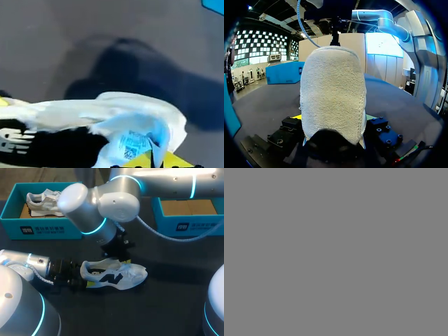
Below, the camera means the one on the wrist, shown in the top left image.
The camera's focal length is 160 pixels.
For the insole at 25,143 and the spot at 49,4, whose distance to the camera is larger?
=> When the insole at 25,143 and the spot at 49,4 are compared by camera distance, the farther is the spot at 49,4.
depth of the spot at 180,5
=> The camera is separated from the spot at 180,5 by 27.0 cm.
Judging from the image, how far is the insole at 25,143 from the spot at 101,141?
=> The insole at 25,143 and the spot at 101,141 are 9.5 cm apart.
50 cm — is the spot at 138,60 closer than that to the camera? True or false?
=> True.
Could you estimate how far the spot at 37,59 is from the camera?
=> The distance between the lens and the spot at 37,59 is 21.1 cm.
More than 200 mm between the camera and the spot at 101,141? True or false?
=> False.
